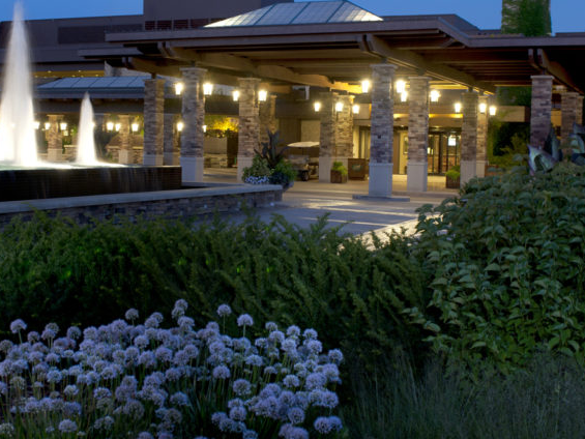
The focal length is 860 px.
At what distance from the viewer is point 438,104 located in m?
40.2

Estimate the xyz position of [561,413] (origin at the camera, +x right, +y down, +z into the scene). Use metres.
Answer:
(1.22, 0.88, 4.07)

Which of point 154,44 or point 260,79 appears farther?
point 260,79

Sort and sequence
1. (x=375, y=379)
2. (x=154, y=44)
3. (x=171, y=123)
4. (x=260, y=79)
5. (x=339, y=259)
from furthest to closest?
(x=171, y=123)
(x=260, y=79)
(x=154, y=44)
(x=339, y=259)
(x=375, y=379)

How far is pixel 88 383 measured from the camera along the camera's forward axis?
146 inches

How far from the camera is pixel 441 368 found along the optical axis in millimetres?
5183

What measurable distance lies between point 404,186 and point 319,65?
18.8 feet

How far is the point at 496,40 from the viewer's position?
80.4ft

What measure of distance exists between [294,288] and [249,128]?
25593 millimetres

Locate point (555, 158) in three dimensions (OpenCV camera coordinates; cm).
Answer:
(214, -50, 725)

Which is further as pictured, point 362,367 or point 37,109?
point 37,109

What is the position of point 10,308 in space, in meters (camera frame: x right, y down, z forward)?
(-1.96, 0.62, 5.90)

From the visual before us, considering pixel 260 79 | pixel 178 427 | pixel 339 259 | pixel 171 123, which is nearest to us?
pixel 178 427

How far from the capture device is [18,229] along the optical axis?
6.80 metres

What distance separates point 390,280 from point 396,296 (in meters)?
0.25

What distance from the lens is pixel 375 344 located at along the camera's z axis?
17.8 feet

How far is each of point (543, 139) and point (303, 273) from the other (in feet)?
77.2

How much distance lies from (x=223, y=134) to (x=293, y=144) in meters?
8.33

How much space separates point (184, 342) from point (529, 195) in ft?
8.16

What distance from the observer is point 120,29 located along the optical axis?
56.6 meters

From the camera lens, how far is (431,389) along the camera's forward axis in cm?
461

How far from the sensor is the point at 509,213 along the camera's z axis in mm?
5519

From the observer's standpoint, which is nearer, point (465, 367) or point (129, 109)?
point (465, 367)
